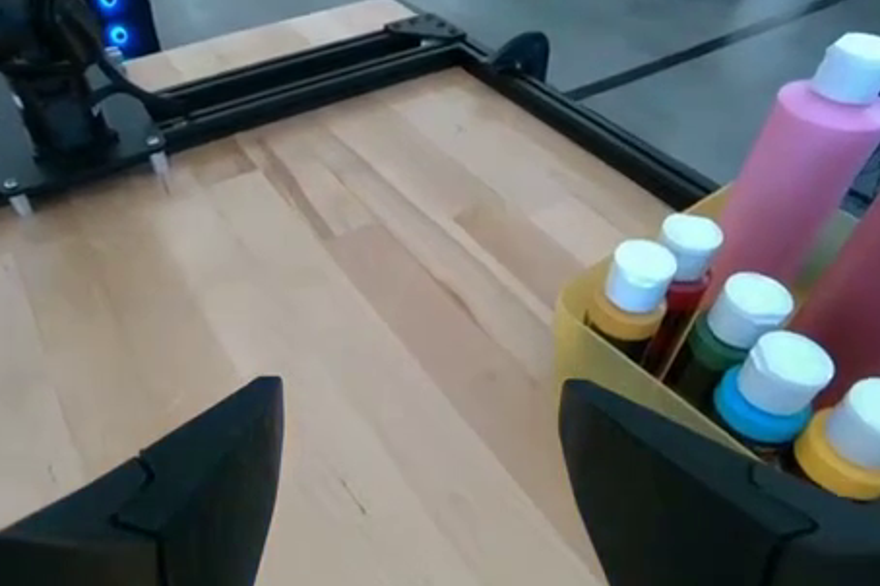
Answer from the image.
> How far is the white cap near column 861, row 57 laterally from where the fingertips are? Give it in m. Answer in JSON. Count right as positive.
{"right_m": 0.209}
> Please tell me the depth of the white cap near column 861, row 57 as seen from the camera. Give it in m. Answer in JSON.
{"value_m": 0.279}
> Tell me the up/down offset of the white cap near column 861, row 57 relative to the end effector's line of sight in the wrist image. Give it in m. Answer in JSON. Count down as positive.
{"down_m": -0.058}
